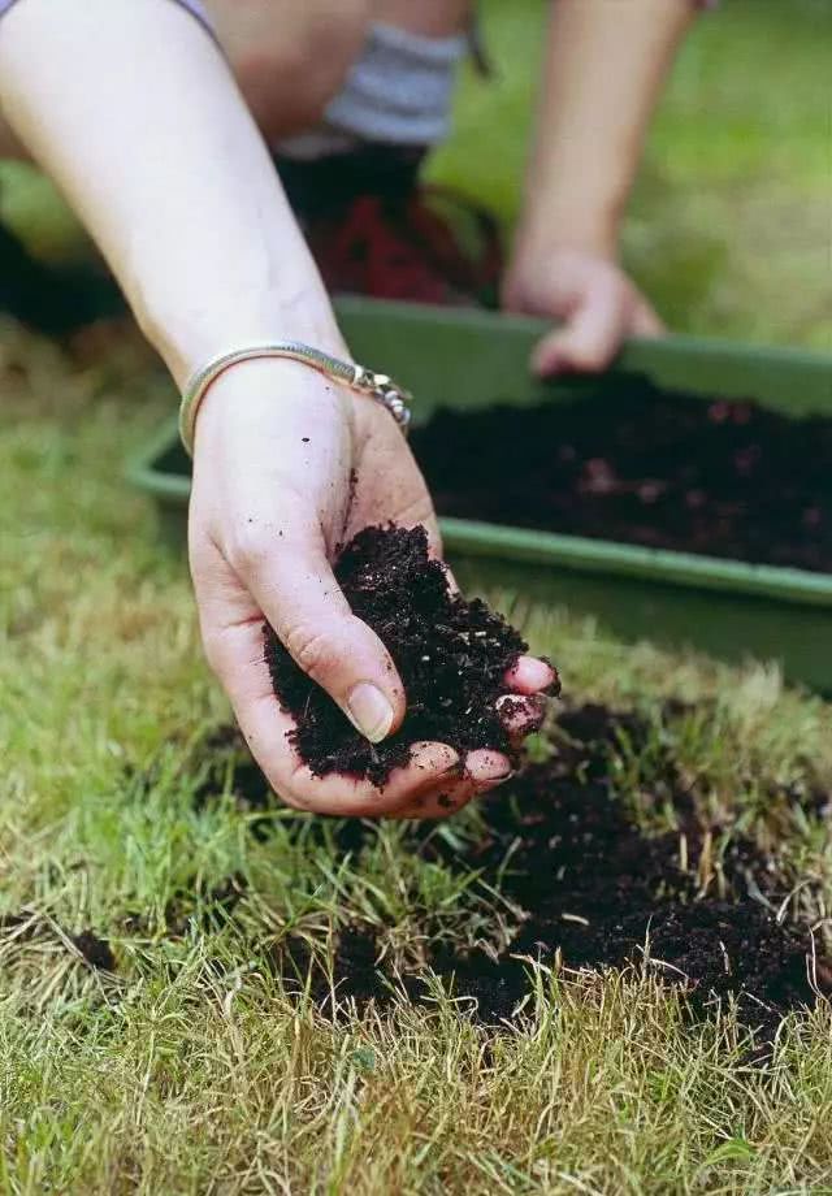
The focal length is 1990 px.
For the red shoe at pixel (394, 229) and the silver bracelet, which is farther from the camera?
the red shoe

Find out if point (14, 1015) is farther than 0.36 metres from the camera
yes

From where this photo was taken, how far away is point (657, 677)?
around 0.738 metres

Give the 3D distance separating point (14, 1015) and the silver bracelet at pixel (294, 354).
around 0.217 metres

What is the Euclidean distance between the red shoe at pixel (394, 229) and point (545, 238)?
around 0.082 metres

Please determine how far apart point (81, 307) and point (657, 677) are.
around 0.452 metres

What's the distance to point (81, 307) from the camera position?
around 1.052 metres

